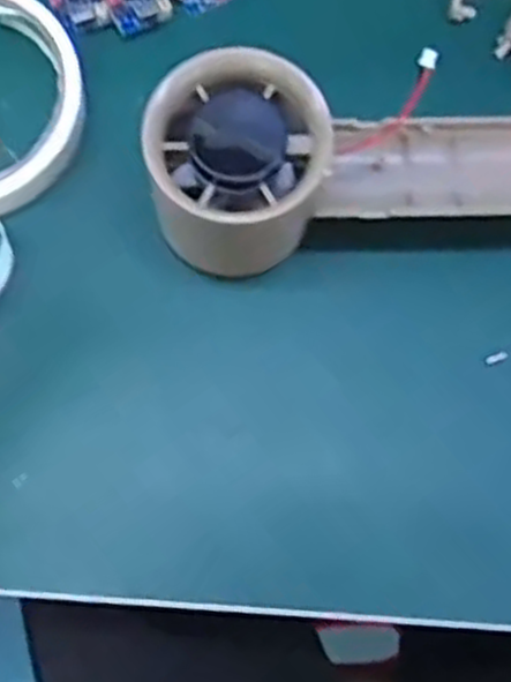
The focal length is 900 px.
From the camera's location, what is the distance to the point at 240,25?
40.3cm

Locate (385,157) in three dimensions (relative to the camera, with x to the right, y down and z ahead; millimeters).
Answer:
(43, -62, 311)

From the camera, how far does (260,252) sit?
12.88 inches

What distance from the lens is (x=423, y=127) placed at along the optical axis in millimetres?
312

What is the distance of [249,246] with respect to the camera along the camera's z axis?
1.072 ft

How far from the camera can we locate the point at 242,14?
0.40 m

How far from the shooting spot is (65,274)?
35.4 centimetres

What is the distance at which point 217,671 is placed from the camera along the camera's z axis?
0.40 meters

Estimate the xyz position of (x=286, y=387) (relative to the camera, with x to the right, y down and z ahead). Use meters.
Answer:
(0.012, 0.018, 0.355)

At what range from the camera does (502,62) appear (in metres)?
0.35

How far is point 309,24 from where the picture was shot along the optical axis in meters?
0.41

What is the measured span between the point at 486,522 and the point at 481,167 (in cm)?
12.8

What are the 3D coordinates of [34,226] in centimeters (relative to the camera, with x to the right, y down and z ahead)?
(-8.7, -4.4, 35.0)
